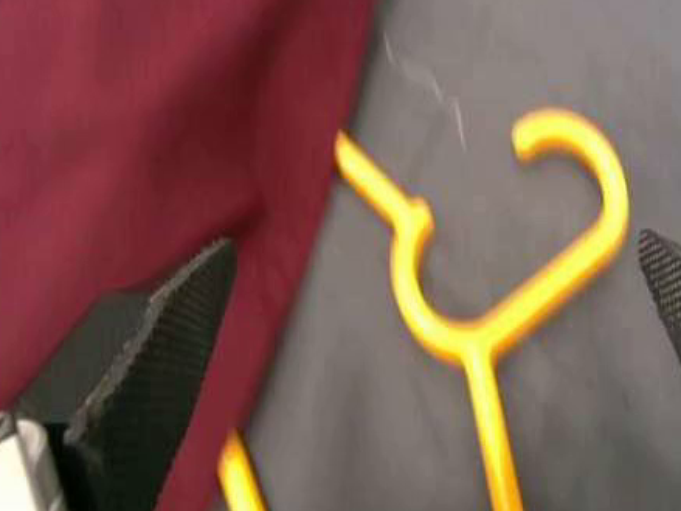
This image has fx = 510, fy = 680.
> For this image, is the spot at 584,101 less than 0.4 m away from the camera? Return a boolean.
true
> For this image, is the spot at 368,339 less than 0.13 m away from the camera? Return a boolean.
false
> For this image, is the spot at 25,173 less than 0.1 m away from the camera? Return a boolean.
false
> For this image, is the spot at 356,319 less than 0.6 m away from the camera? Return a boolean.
true
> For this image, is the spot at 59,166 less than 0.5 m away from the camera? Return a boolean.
true
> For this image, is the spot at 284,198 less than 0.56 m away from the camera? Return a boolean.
true
